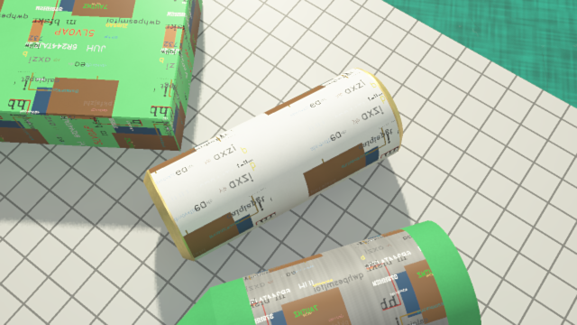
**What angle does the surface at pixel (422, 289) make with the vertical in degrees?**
83

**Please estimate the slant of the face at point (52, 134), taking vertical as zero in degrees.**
0

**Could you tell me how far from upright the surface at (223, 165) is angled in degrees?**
90

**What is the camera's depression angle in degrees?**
65

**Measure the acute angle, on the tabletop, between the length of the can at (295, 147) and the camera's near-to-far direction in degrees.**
61

